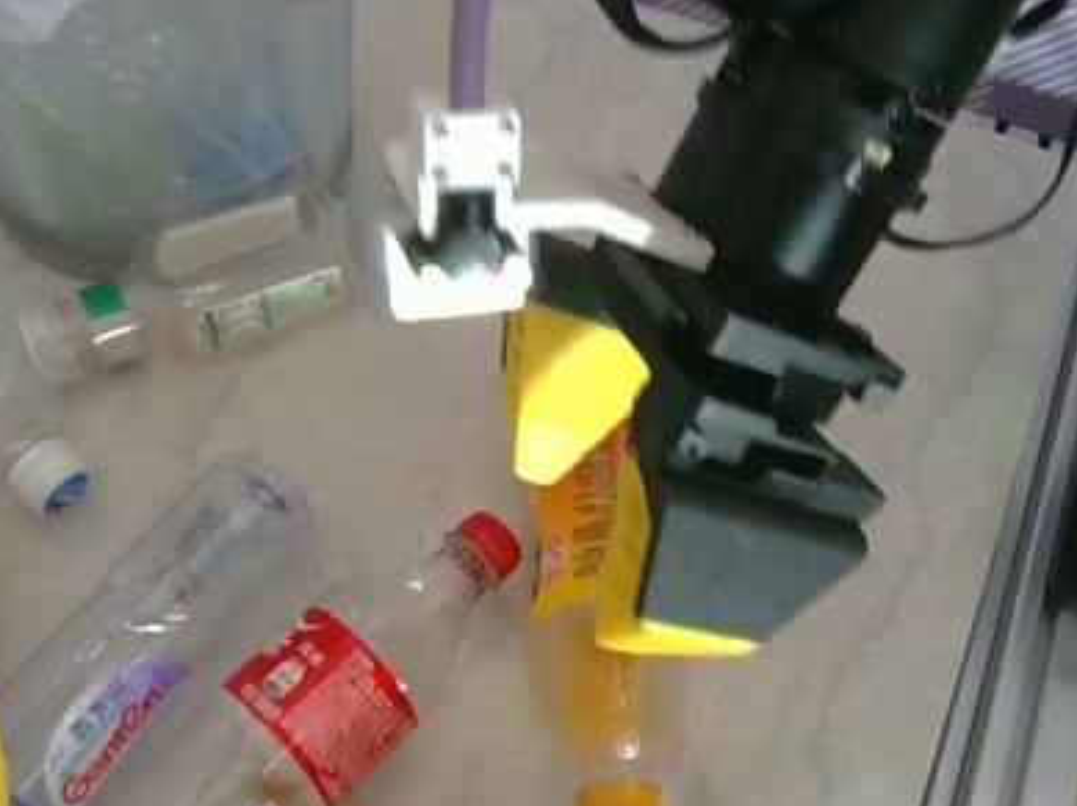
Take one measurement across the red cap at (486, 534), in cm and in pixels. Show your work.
Physical span ≈ 2.9 cm
Endpoints: (470, 516), (516, 568)
Span in pixels = √((516 − 470)² + (568 − 516)²) = 69 px
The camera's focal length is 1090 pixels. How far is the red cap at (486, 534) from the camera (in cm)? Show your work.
Depth = focal length × physical span / span in pixels = 1090 × 2.9 / 69 = 45.8 cm
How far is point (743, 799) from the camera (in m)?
0.428
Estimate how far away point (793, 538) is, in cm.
24.5
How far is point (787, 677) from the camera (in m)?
0.462
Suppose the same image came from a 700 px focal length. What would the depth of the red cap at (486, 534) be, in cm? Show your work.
Depth = focal length × physical span / span in pixels = 700 × 2.9 / 69 = 29.4 cm
